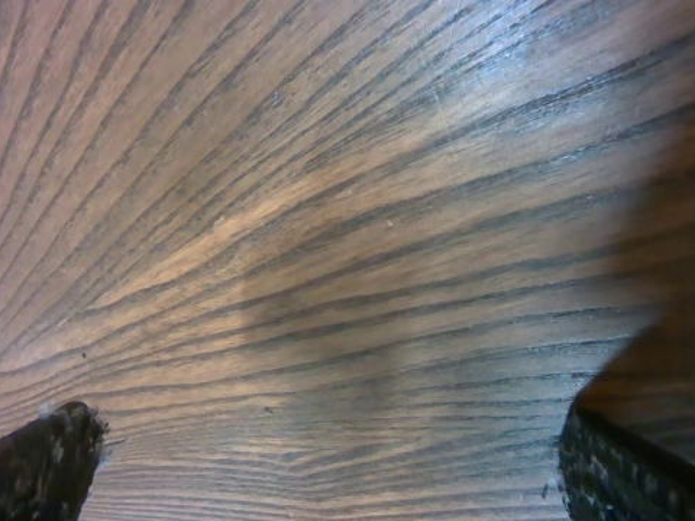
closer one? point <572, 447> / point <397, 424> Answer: Point <572, 447>
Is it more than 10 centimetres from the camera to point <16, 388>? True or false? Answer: True
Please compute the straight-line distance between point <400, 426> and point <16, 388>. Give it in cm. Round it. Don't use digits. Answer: Twenty-four centimetres
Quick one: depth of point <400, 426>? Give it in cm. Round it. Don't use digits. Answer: Twelve centimetres
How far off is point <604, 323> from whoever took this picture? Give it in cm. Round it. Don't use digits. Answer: Nine centimetres
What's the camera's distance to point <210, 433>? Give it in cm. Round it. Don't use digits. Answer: Seventeen centimetres
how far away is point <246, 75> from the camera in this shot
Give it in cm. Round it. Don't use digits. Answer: Ten centimetres
